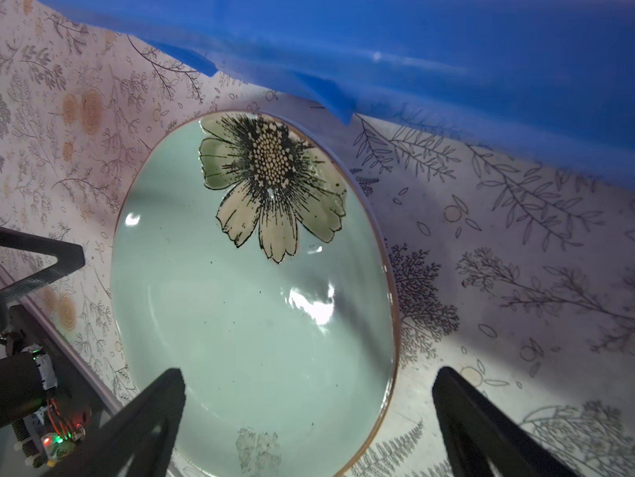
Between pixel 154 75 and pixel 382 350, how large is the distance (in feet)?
0.809

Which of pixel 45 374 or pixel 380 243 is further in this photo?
pixel 45 374

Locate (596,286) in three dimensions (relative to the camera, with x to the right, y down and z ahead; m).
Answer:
(0.110, 0.018, 0.109)

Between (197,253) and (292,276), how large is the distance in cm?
7.1

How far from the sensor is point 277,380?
0.155 meters

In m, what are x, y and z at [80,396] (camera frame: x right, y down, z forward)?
(-0.245, 0.152, 0.271)

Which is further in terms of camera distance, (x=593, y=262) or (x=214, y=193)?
(x=214, y=193)

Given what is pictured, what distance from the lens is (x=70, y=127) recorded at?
26.3cm

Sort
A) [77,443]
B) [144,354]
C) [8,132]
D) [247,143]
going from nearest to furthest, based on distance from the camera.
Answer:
[247,143]
[144,354]
[77,443]
[8,132]

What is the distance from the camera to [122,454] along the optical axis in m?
0.065

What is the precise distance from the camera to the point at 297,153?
13.1 cm

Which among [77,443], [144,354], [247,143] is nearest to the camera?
[247,143]

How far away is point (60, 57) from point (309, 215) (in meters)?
0.332

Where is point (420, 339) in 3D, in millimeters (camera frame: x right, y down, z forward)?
(52, 48, 138)

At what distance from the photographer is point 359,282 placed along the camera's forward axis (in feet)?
0.414

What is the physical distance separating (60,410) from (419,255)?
15.36 inches

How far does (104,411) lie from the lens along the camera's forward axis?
0.265 meters

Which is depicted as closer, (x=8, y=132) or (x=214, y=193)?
(x=214, y=193)

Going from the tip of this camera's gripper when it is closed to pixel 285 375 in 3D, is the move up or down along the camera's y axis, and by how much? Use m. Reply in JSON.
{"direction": "down", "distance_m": 0.024}

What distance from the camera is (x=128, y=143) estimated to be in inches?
8.86

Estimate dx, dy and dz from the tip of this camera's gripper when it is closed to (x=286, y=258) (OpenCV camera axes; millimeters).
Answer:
(-14, -38, 54)

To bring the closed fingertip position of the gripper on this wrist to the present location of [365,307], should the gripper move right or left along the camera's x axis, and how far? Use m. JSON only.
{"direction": "right", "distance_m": 0.026}

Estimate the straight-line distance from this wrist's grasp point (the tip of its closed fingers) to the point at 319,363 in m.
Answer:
0.050

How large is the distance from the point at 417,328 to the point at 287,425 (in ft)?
0.282

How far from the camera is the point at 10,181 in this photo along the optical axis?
33.0 centimetres

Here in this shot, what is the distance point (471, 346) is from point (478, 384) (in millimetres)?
17

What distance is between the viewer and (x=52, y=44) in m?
0.268
